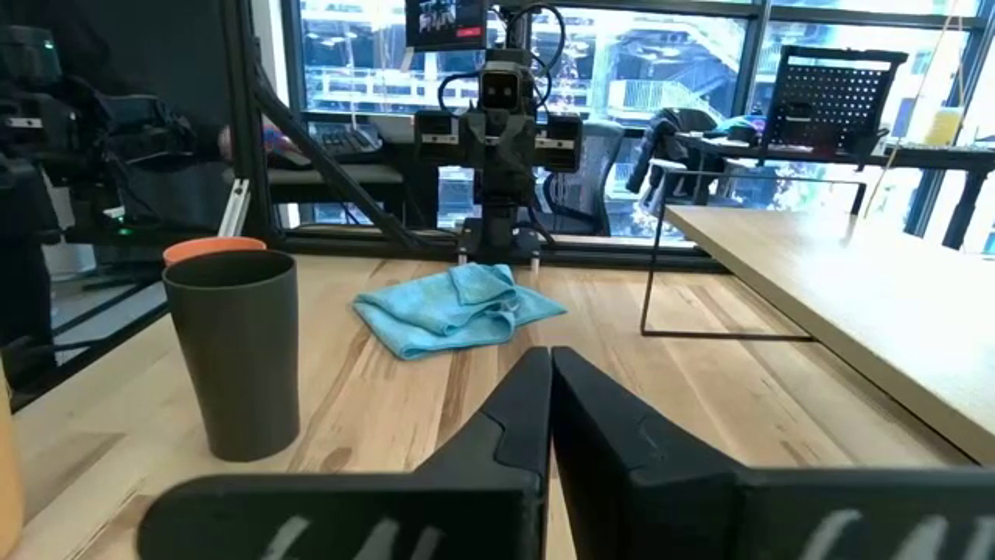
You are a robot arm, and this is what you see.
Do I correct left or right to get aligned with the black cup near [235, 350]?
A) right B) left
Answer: B
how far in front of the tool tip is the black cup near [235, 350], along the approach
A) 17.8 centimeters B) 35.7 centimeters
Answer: A
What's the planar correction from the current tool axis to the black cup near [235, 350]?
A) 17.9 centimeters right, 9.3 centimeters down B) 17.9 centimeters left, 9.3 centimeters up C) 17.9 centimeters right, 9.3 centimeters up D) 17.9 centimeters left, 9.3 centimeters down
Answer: D
